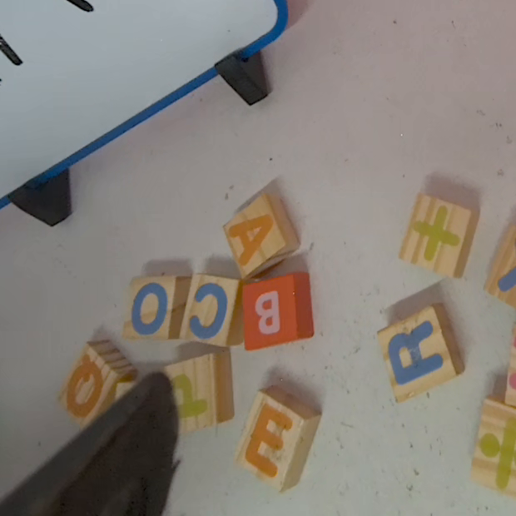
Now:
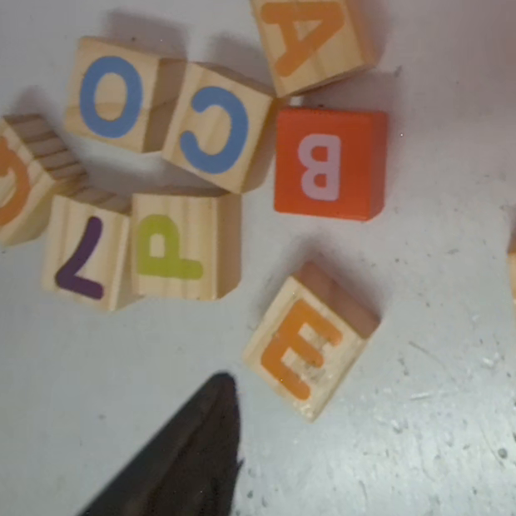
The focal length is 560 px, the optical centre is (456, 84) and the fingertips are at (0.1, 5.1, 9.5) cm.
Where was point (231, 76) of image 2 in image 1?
[216, 275]
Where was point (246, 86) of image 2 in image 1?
[224, 278]
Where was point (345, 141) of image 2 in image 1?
[280, 293]
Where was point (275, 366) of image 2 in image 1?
[254, 458]
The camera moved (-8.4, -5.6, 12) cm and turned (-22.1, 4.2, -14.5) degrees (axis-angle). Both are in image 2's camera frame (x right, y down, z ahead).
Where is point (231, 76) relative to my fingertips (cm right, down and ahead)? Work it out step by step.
Same point in image 1: (216, 275)
Lens distortion: small, but non-square pixels can throw off triangulation
Depth by eye ≈ 17.9 cm
Right of the camera = (x - centre x) · depth / focal length = (231 - 456) · 17.9 / 560 = -7.2 cm
Down from the camera = (y - centre y) · depth / focal length = (76 - 84) · 17.9 / 560 = -0.3 cm
Offset = (right, down, depth) - fingertips = (-7.2, -0.3, 17.9) - (0.1, 5.1, 9.5) = (-7.3, -5.4, 8.4) cm
Is that point where the fingertips would close? no
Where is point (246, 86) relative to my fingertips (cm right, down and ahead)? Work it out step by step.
Same point in image 1: (224, 278)
Lens distortion: small, but non-square pixels can throw off triangulation
Depth by eye ≈ 17.4 cm
Right of the camera = (x - centre x) · depth / focal length = (246 - 456) · 17.4 / 560 = -6.5 cm
Down from the camera = (y - centre y) · depth / focal length = (86 - 84) · 17.4 / 560 = 0.1 cm
Offset = (right, down, depth) - fingertips = (-6.5, 0.1, 17.4) - (0.1, 5.1, 9.5) = (-6.6, -5.0, 7.9) cm
Is that point where the fingertips would close? no
